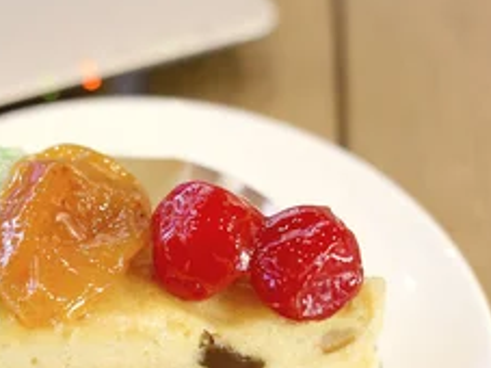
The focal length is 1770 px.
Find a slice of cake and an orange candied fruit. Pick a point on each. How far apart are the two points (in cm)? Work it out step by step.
Slice of cake: pixel (115, 314), depth ≈ 35.2 cm
Orange candied fruit: pixel (65, 232), depth ≈ 35.2 cm
Gap across the image ≈ 1.9 cm
Depth gap = 35.2 - 35.2 = 0.0 cm
Total distance = sqrt(gap across the image^2 + depth gap^2) = sqrt(1.9^2 + 0.0^2) = 1.9 cm
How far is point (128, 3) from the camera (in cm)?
42.3
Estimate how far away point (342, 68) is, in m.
0.443
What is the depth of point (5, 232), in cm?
35.4
